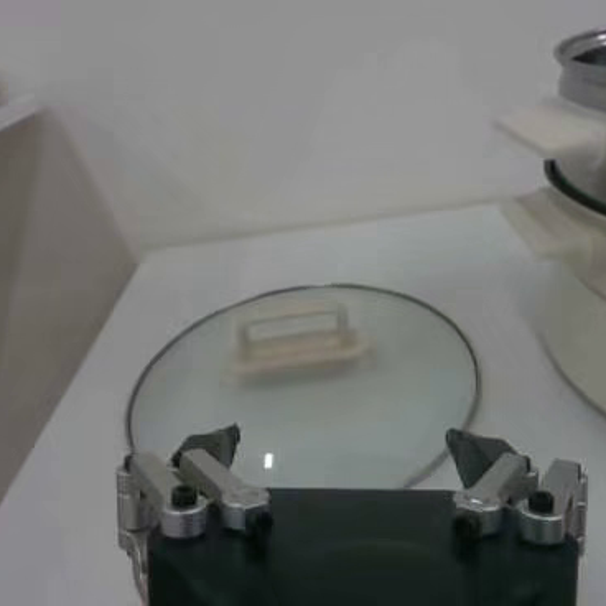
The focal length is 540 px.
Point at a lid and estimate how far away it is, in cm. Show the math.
Location: (336, 366)
Endpoints: (137, 383), (478, 388)
Size in pixels = √((478 - 137)² + (388 - 383)²) = 341 px
Actual size ≈ 27.8 cm
Distance = focal length · actual size / size in pixels = 540 · 27.8 / 341 = 44.0 cm
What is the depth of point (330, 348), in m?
0.42
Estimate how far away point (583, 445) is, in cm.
35.0
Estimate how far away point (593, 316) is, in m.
0.34
